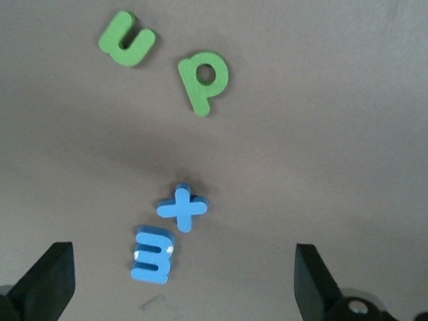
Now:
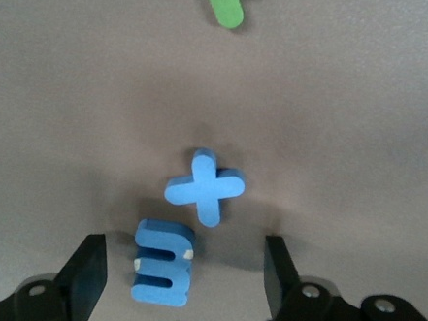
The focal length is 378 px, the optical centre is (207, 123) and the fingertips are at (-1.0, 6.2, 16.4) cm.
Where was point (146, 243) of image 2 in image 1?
[142, 241]
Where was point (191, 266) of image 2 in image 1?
[171, 257]
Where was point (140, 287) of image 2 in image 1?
[137, 270]
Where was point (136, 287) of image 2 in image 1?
[134, 270]
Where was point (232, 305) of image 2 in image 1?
[197, 284]
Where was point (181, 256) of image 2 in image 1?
[165, 250]
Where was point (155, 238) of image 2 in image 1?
[149, 238]
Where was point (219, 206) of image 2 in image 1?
[191, 219]
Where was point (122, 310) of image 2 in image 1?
[123, 286]
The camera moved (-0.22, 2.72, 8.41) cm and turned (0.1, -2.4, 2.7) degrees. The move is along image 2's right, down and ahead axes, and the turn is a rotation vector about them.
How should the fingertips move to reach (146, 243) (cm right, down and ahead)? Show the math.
Same point in image 1: (142, 241)
Lens distortion: small
Corrected for the turn = (142, 241) rotated by (-0.1, 2.4, -2.7) degrees = (164, 244)
Parallax in x = 164 - 146 = 18 px
Pixels from centre = 164 - 207 = -43 px
Depth = (focal length · move right - pixels from centre · move ahead) / parallax = (378 · (-0.22) - (-43) · 8.41) / 18 = (-83.16 - (-361.63)) / 18 = 278.47 / 18 = 15.5 cm
Right of the camera = (x - centre x) · depth / focal length = (146 - 207) · 15.5 / 378 = -2.5 cm
Down from the camera = (y - centre y) · depth / focal length = (243 - 123) · 15.5 / 378 = 4.9 cm
From the fingertips = (right, down, depth) - fingertips = (-2.5, 4.9, 15.5) - (-1.0, 6.2, 16.4) = (-1.5, -1.3, -0.9) cm
If I closed now, would that point be between the fingertips? maybe
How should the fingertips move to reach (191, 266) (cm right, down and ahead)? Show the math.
Same point in image 1: (171, 257)
Lens distortion: small
Corrected for the turn = (171, 257) rotated by (-0.1, 2.4, -2.7) degrees = (193, 259)
Parallax in y = 259 - 266 = -7 px, too small to triangulate
Depth by eye ≈ 16.0 cm
Right of the camera = (x - centre x) · depth / focal length = (191 - 207) · 16.0 / 378 = -0.7 cm
Down from the camera = (y - centre y) · depth / focal length = (266 - 123) · 16.0 / 378 = 6.1 cm
From the fingertips = (right, down, depth) - fingertips = (-0.7, 6.1, 16.0) - (-1.0, 6.2, 16.4) = (0.3, -0.1, -0.4) cm
If I closed now, would that point be between the fingertips? yes
